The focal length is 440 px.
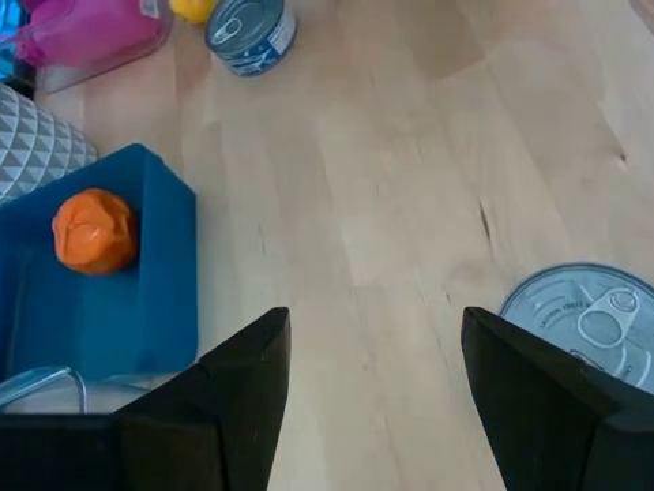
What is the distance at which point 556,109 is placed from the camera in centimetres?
29.6

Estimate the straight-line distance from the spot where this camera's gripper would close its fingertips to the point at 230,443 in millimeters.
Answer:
53

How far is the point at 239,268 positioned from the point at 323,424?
143mm

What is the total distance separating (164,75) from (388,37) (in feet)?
0.873

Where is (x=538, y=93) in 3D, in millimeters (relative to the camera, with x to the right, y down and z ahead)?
(147, -106, 304)

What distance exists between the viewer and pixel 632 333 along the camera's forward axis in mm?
210

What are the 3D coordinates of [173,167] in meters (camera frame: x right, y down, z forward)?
(-0.153, -0.078, 0.440)

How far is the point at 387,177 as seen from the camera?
0.333m

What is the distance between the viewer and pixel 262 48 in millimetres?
407

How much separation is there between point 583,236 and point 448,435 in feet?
0.470

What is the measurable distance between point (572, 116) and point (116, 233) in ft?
1.189

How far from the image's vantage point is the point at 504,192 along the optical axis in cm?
29.2

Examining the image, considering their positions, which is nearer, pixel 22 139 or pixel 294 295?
pixel 294 295

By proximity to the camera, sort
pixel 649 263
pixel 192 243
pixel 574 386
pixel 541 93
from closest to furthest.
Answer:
pixel 574 386
pixel 649 263
pixel 541 93
pixel 192 243

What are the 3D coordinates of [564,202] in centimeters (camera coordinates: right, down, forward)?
(14.9, -2.7, 27.4)

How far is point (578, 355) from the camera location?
215mm

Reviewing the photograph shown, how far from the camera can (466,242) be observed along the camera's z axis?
0.292 m

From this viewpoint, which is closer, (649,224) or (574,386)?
(574,386)

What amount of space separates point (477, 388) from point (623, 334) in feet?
0.530

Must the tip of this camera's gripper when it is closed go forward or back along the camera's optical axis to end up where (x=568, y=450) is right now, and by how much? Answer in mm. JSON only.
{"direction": "back", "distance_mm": 45}

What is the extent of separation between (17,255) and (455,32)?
1.604 feet

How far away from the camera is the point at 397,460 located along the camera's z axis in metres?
0.263

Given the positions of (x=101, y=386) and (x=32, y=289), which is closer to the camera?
(x=101, y=386)

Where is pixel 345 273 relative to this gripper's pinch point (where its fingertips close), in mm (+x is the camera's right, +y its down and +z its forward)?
(3, 0, 212)

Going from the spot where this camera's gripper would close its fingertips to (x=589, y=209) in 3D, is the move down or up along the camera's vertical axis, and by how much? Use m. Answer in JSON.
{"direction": "up", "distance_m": 0.042}

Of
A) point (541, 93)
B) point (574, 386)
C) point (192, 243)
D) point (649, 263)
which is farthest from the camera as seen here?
point (192, 243)

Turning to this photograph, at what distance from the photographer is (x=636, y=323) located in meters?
0.211
